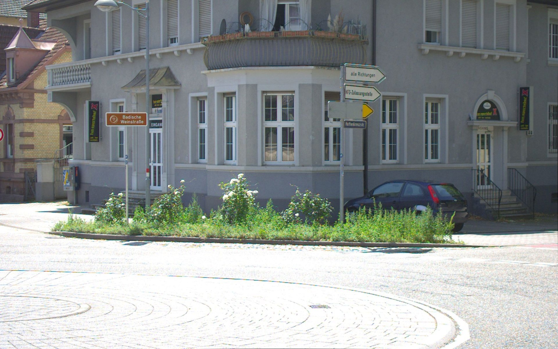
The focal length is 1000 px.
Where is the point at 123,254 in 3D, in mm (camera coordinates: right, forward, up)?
(-2883, 18710, -1559)

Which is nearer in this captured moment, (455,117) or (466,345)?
(466,345)

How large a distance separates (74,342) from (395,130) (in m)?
25.2

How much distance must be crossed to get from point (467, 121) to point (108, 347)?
27.6 meters

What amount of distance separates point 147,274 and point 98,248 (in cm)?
491

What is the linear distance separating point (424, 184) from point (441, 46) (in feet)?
24.6

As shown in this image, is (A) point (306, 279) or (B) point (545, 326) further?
(A) point (306, 279)

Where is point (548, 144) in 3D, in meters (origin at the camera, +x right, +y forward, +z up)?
(10.74, 39.37, 1.03)

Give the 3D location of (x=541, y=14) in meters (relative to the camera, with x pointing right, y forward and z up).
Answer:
(10.36, 38.96, 6.08)

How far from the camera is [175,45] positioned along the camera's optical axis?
3480 cm

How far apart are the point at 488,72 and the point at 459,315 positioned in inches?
996

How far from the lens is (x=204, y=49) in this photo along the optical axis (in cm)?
3308

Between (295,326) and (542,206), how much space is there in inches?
1236

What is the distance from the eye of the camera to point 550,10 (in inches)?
1549

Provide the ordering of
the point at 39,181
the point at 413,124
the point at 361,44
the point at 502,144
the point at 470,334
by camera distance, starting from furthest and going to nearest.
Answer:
the point at 39,181 > the point at 502,144 > the point at 413,124 > the point at 361,44 > the point at 470,334

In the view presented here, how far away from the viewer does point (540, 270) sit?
635 inches

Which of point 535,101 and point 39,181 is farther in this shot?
point 39,181

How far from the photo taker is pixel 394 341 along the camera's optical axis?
8585 millimetres

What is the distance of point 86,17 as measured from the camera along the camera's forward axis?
42.4m

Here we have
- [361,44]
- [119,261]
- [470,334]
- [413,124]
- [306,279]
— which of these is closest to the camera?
[470,334]

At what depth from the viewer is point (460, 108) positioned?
3413cm

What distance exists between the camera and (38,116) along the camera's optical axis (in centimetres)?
4818

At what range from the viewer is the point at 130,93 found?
3723 centimetres
